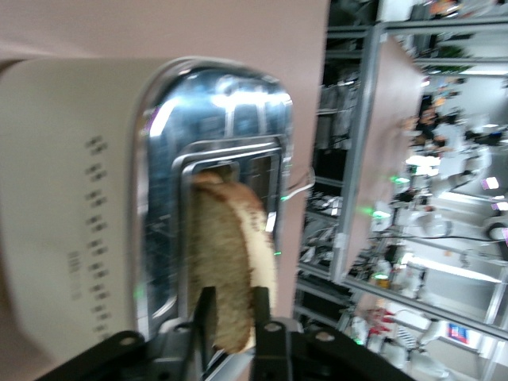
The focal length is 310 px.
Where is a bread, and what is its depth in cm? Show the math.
Pixel: (230, 257)
Endpoints: (231, 182), (231, 352)
Apparent span = 352 - 182 = 170 px
Physical span ≈ 9.8 cm
Distance = focal length * physical span / apparent span = 310 * 9.8 / 170 = 17.9 cm
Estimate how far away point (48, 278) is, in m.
0.197
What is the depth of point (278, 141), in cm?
23.0
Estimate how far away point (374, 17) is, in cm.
122.5
